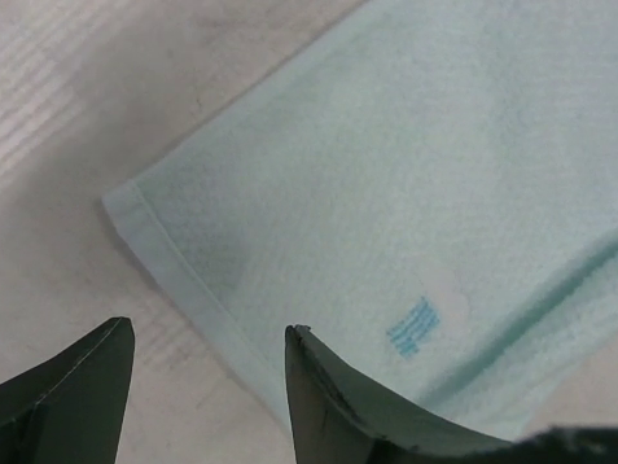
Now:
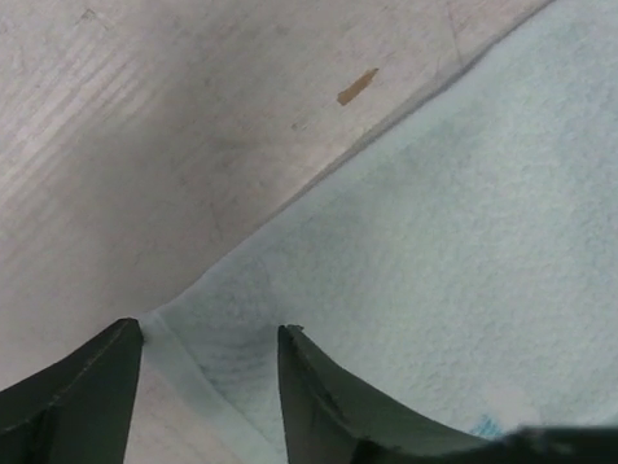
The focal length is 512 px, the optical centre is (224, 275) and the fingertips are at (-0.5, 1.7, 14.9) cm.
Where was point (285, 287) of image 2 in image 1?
[252, 161]
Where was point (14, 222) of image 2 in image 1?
[9, 81]
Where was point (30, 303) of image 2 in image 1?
[17, 168]
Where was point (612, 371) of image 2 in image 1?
[524, 259]
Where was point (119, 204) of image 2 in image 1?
[111, 72]
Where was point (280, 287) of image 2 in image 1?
[248, 160]
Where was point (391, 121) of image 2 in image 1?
[345, 12]
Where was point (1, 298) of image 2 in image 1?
out of view
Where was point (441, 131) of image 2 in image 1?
[383, 23]
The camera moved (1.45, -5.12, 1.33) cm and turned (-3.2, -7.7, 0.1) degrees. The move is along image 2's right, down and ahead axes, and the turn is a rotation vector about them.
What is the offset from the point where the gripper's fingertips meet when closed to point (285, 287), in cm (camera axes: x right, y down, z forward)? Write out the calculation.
In image 1: (252, 161)
Lens distortion: small
With the camera's turn undone = (252, 161) rotated by (3.2, 7.7, -0.1) degrees = (323, 128)
Shift in y = 128 - 287 = -159 px
Pixels from centre = 128 - 275 = -147 px
Depth = (focal length · move down - pixels from centre · move ahead) / shift = (512 · (-5.12) - (-147) · 1.33) / (-159) = (-2621.44 - (-195.51)) / (-159) = -2425.93 / (-159) = 15.3 cm
Right of the camera = (x - centre x) · depth / focal length = (285 - 224) · 15.3 / 512 = 1.8 cm
Down from the camera = (y - centre y) · depth / focal length = (287 - 275) · 15.3 / 512 = 0.4 cm
From the fingertips = (right, down, depth) - fingertips = (1.8, 0.4, 15.3) - (-0.5, 1.7, 14.9) = (2.3, -1.3, 0.4) cm
Would the fingertips close on that exact spot? maybe
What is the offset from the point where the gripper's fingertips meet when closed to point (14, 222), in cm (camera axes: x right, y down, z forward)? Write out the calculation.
In image 1: (9, 81)
Lens distortion: small
With the camera's turn undone = (9, 81) rotated by (3.2, 7.7, -0.1) degrees = (82, 58)
Shift in y = 58 - 222 = -164 px
Pixels from centre = 58 - 275 = -217 px
Depth = (focal length · move down - pixels from centre · move ahead) / shift = (512 · (-5.12) - (-217) · 1.33) / (-164) = (-2621.44 - (-288.61)) / (-164) = -2332.83 / (-164) = 14.2 cm
Right of the camera = (x - centre x) · depth / focal length = (14 - 224) · 14.2 / 512 = -5.8 cm
Down from the camera = (y - centre y) · depth / focal length = (222 - 275) · 14.2 / 512 = -1.5 cm
From the fingertips = (right, down, depth) - fingertips = (-5.8, -1.5, 14.2) - (-0.5, 1.7, 14.9) = (-5.3, -3.2, -0.7) cm
Would the fingertips close on that exact spot? no
